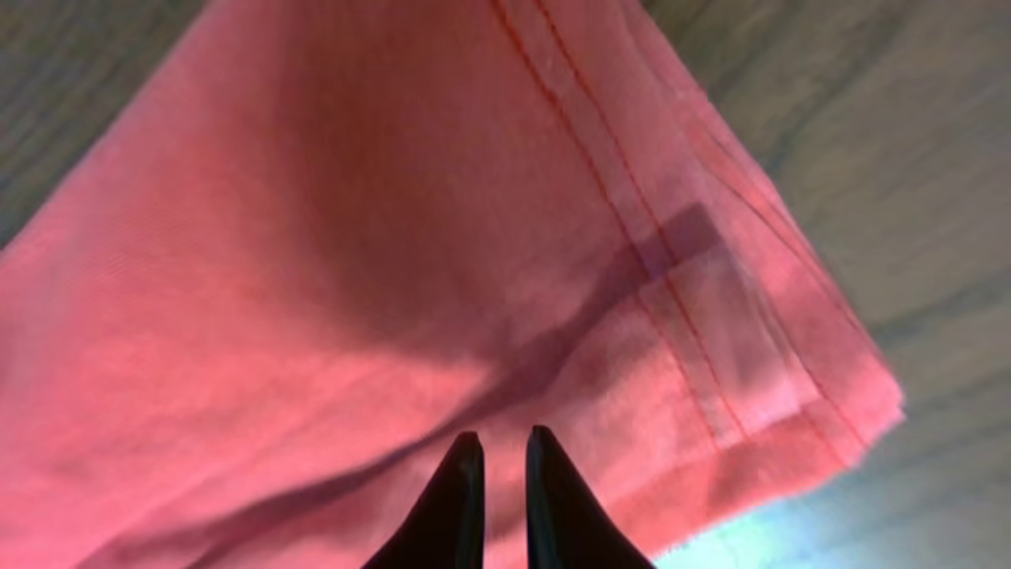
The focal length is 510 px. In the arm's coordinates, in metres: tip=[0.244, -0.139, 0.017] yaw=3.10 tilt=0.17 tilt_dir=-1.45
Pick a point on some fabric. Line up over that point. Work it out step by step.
Fabric: pixel (416, 228)
Going straight down, the gripper lands at: (503, 411)
Error right in the image ≈ -0.019 m
Error up in the image ≈ 0.041 m
Image right, in the arm's axes = (cos(yaw), sin(yaw)) = (cos(3.10), sin(3.10)) = (-0.999, 0.042)
Image up, in the arm's axes = (-sin(yaw), cos(yaw)) = (-0.042, -0.999)
Move = error right × image right + error up × image up = -0.019 × (-0.999, 0.042) + 0.041 × (-0.042, -0.999) = (0.017, -0.042) m
New position = tip + move = (0.244, -0.139) + (0.017, -0.042) = (0.261, -0.181) m
Length of the move = √(0.017² + (-0.042)²) = 0.045 m
Lined up already (within 0.02 m)? 0.045 ≥ 0.02, so no
